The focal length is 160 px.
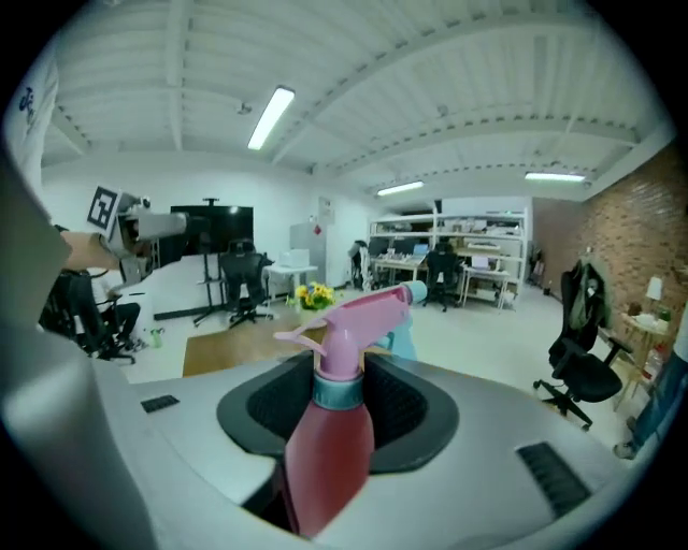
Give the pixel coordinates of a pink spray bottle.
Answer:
(333, 431)

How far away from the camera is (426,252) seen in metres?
3.116

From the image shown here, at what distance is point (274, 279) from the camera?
2.849 metres

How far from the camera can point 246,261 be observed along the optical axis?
5.495 feet

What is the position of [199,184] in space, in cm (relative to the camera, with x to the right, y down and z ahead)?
(-214.2, -135.1, 182.4)

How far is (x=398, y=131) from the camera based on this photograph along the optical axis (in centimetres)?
191.7

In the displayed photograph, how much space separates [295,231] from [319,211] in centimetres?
74.9

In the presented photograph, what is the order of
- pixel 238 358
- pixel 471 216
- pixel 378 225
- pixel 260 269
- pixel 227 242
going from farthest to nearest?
pixel 378 225, pixel 471 216, pixel 227 242, pixel 260 269, pixel 238 358

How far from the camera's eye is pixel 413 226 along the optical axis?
5.190 metres

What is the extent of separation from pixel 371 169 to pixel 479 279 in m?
3.431

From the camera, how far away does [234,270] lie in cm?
164.1

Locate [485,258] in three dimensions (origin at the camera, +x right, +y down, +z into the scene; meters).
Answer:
(2.723, -0.271, 2.444)

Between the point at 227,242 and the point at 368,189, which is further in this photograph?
the point at 368,189

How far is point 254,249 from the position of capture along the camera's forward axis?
175.0 cm

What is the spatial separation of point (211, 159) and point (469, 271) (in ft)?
15.948

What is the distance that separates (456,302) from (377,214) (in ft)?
10.797

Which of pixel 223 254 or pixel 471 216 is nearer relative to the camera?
pixel 223 254

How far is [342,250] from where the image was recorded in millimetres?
3852
